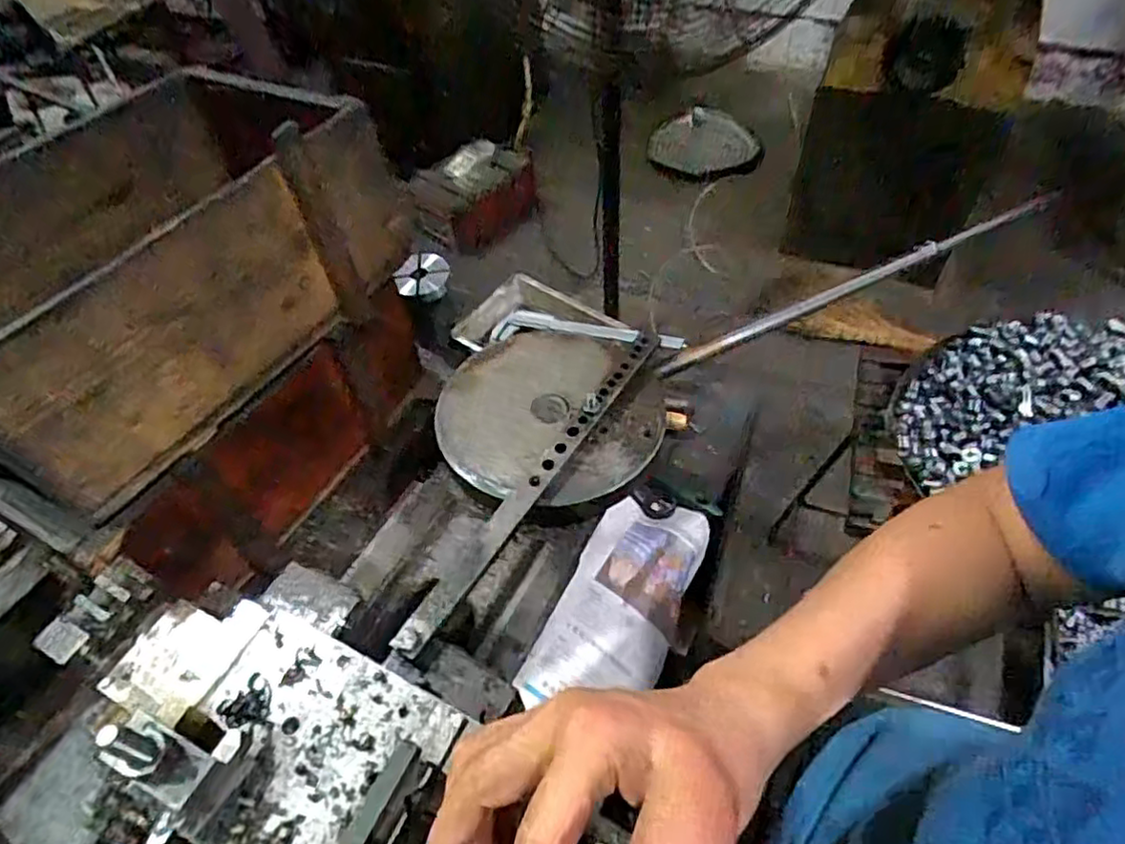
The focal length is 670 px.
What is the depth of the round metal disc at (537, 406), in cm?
56.0
